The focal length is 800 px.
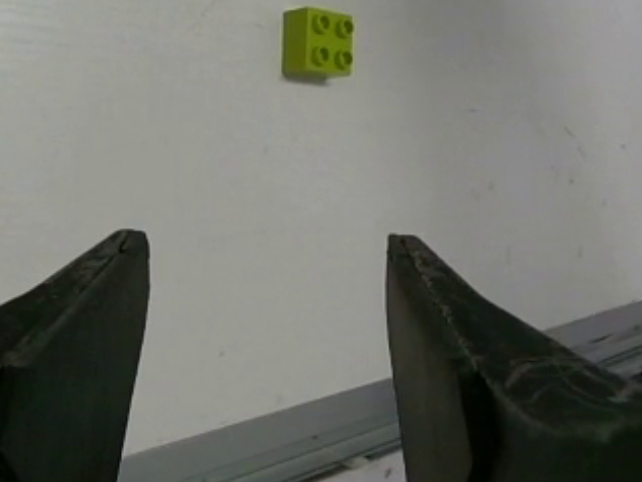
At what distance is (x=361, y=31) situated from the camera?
17.19 inches

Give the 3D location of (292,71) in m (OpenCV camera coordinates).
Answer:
(-0.014, -0.086, 0.397)

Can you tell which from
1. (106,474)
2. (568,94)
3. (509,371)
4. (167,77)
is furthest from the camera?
(568,94)

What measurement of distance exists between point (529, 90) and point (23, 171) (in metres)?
0.365

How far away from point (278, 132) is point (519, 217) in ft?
0.720

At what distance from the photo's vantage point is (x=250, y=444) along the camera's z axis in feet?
1.336

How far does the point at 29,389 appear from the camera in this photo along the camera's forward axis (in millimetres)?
87

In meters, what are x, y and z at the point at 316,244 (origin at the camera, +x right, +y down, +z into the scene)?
(-0.002, 0.001, 0.426)

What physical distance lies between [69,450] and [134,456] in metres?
0.273

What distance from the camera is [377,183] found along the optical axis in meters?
0.454

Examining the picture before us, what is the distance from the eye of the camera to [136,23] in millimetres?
343

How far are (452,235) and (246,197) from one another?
164 mm

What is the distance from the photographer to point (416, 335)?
10.8cm

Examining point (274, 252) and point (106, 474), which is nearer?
point (106, 474)

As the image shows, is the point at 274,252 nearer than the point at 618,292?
Yes

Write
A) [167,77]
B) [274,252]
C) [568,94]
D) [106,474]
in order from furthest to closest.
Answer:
[568,94] → [274,252] → [167,77] → [106,474]

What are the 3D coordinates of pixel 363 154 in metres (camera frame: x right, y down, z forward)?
(0.024, -0.049, 0.445)

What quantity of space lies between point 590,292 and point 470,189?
0.170 metres

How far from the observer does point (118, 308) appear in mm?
128

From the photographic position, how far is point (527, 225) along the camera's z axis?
0.559 meters

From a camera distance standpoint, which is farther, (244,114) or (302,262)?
(302,262)

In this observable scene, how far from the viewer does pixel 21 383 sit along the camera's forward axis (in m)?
0.085

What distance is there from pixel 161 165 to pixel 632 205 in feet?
1.467
